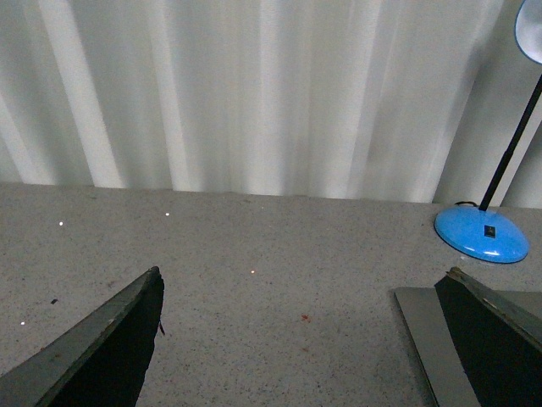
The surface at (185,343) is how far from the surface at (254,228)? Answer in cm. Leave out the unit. 22.8
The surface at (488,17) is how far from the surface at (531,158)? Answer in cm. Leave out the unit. 27.5
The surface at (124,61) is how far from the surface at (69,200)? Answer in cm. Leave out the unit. 26.0
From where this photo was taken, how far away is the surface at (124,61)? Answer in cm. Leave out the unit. 54.0
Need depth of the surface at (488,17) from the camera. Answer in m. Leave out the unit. 0.472
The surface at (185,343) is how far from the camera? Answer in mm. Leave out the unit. 361
